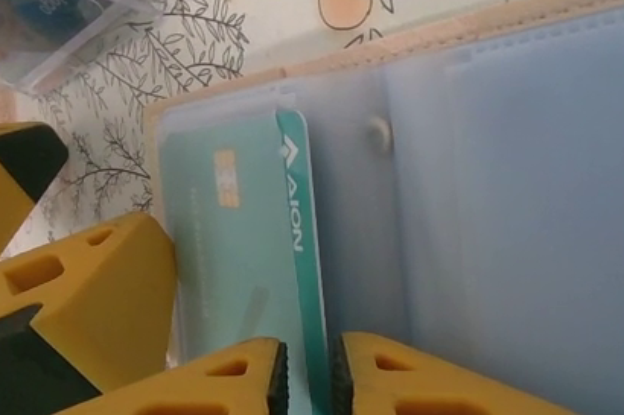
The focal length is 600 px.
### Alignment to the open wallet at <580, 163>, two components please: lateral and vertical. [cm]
3.2 to the right; 3.8 up

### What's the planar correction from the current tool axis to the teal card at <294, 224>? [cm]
0.3 to the left; 1.5 up

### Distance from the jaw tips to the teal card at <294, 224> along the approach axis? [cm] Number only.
1.6

